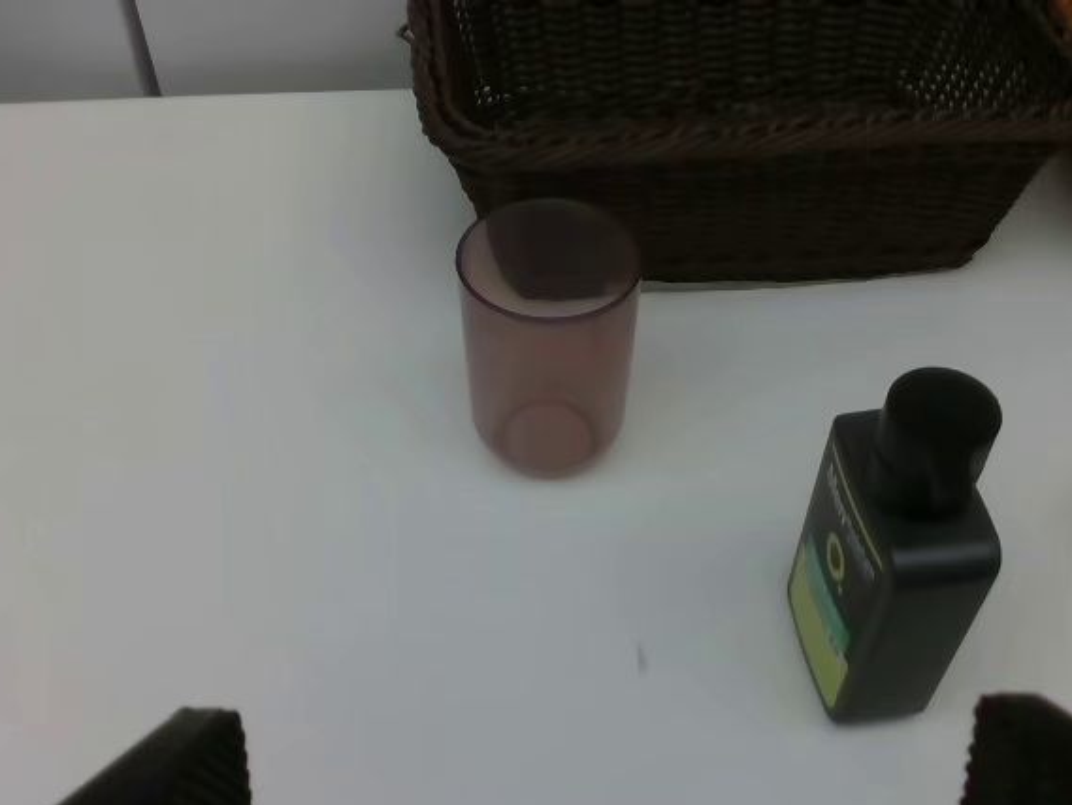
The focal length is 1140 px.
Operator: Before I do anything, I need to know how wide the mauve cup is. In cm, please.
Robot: 6.2
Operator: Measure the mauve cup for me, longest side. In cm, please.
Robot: 10.9
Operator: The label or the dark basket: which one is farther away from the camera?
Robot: dark basket
